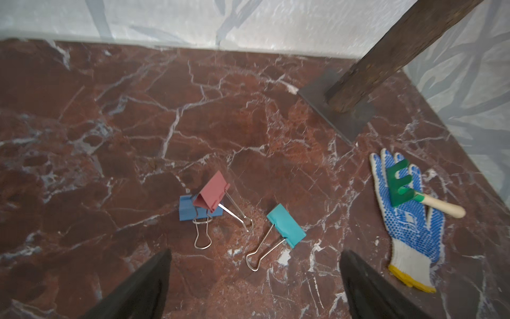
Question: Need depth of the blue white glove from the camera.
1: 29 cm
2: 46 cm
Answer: 1

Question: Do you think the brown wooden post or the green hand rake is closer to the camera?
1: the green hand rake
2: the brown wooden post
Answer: 2

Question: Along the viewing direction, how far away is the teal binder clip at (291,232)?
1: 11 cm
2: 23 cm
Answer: 2

